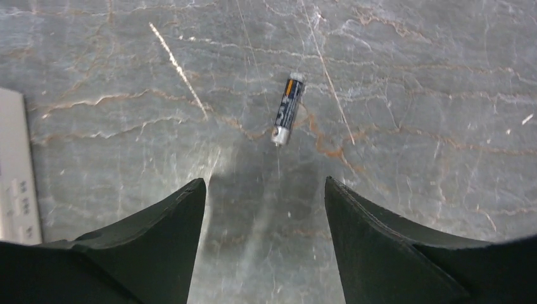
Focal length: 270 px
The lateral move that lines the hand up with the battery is 1.2 cm right.
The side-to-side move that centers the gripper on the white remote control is 14.0 cm left.
